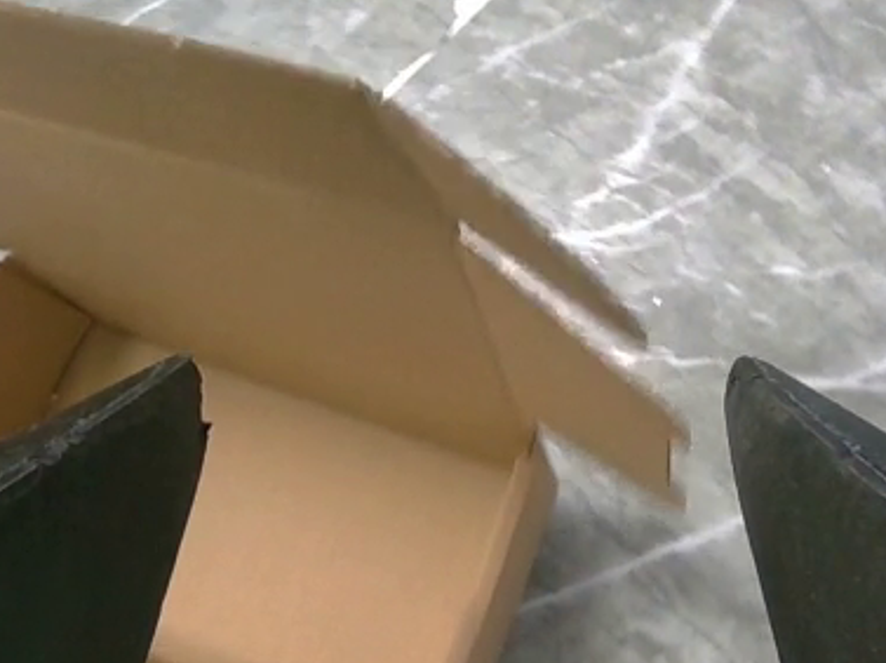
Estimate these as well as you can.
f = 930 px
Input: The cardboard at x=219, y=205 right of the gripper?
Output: no
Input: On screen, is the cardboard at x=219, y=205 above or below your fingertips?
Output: above
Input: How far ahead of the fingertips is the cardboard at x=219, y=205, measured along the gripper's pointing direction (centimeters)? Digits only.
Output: 4.7
